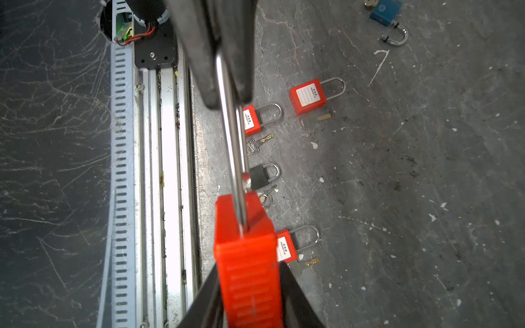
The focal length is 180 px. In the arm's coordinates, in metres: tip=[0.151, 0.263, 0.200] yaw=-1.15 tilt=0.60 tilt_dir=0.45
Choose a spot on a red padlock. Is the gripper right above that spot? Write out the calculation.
Red padlock: pixel (247, 255)
Spot straight below the gripper: (248, 269)
Offset right in the picture ≈ 0.000 m
Offset up in the picture ≈ 0.017 m
Picture right, in the arm's axes = (cos(yaw), sin(yaw)) = (cos(-1.15), sin(-1.15)) = (0.408, -0.913)
Picture up, in the arm's axes = (-sin(yaw), cos(yaw)) = (0.913, 0.408)
Move = offset right · picture right + offset up · picture up = 0.000 · (0.408, -0.913) + 0.017 · (0.913, 0.408) = (0.016, 0.007) m
Goal = tip + move = (0.151, 0.263) + (0.016, 0.007) = (0.167, 0.270) m
Distance to move = √(0.016² + 0.007²) = 0.017 m
Lined up (within 0.02 m)? 0.017 < 0.02, so yes
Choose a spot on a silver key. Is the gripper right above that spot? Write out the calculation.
Silver key: pixel (257, 145)
Spot straight below the gripper: (248, 269)
Offset right in the picture ≈ 0.008 m
Offset up in the picture ≈ 0.105 m
Picture right, in the arm's axes = (cos(yaw), sin(yaw)) = (cos(-1.15), sin(-1.15)) = (0.408, -0.913)
Picture up, in the arm's axes = (-sin(yaw), cos(yaw)) = (0.913, 0.408)
Move = offset right · picture right + offset up · picture up = 0.008 · (0.408, -0.913) + 0.105 · (0.913, 0.408) = (0.099, 0.036) m
Goal = tip + move = (0.151, 0.263) + (0.099, 0.036) = (0.250, 0.299) m
Distance to move = √(0.099² + 0.036²) = 0.105 m
Lined up (within 0.02 m)? 0.105 ≥ 0.02, so no
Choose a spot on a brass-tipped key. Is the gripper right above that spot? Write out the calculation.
Brass-tipped key: pixel (309, 261)
Spot straight below the gripper: (248, 269)
Offset right in the picture ≈ 0.085 m
Offset up in the picture ≈ -0.060 m (measured in the arm's xy plane; from this camera angle, the point appears above the landing spot)
Picture right, in the arm's axes = (cos(yaw), sin(yaw)) = (cos(-1.15), sin(-1.15)) = (0.408, -0.913)
Picture up, in the arm's axes = (-sin(yaw), cos(yaw)) = (0.913, 0.408)
Move = offset right · picture right + offset up · picture up = 0.085 · (0.408, -0.913) + (-0.060) · (0.913, 0.408) = (-0.020, -0.102) m
Goal = tip + move = (0.151, 0.263) + (-0.020, -0.102) = (0.131, 0.161) m
Distance to move = √((-0.020)² + (-0.102)²) = 0.104 m
Lined up (within 0.02 m)? 0.104 ≥ 0.02, so no
